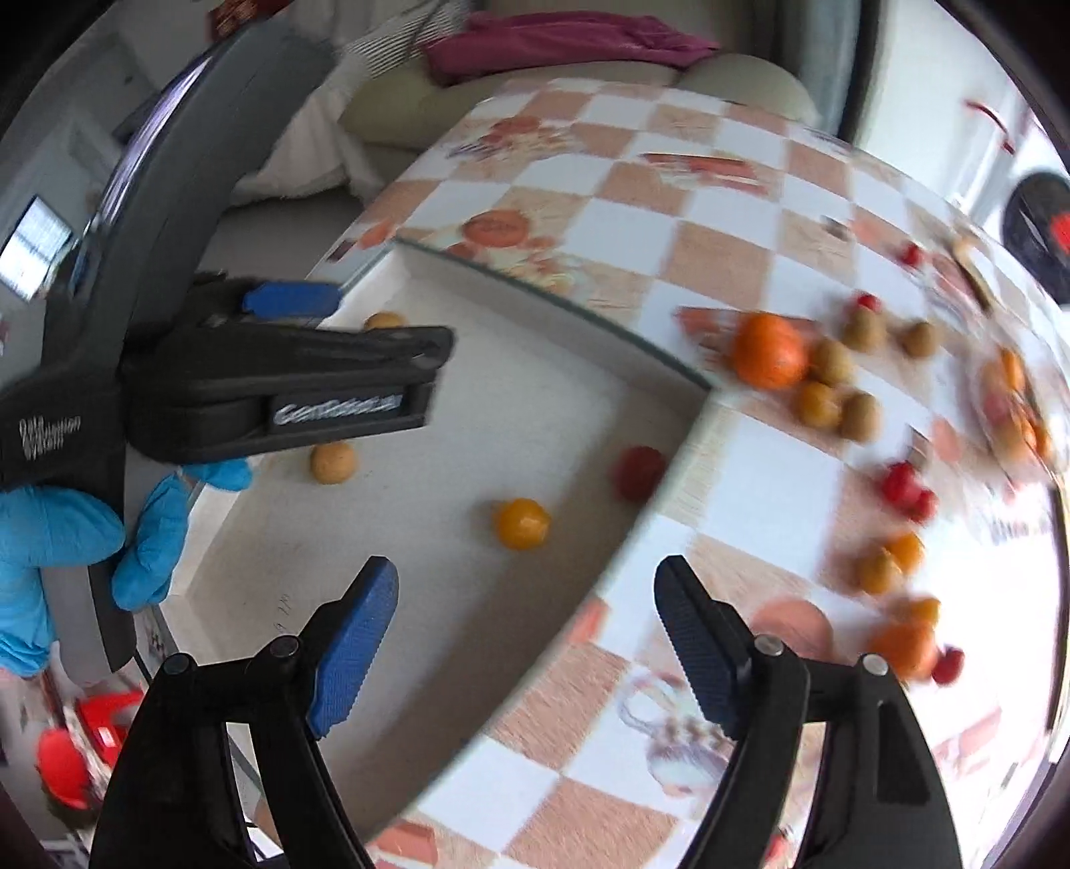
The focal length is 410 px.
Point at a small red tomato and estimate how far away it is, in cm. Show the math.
Position in the image: (640, 466)
Edge pixels: (625, 499), (651, 447)
Size in the image = sqrt((651 - 625)^2 + (499 - 447)^2) = 58 px
Real size: about 2.6 cm
Distance from the camera = focal length * real size / size in the image = 410 * 2.6 / 58 = 18.4 cm
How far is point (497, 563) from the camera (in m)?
0.18
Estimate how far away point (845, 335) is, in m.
0.18
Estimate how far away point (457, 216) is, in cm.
26.5
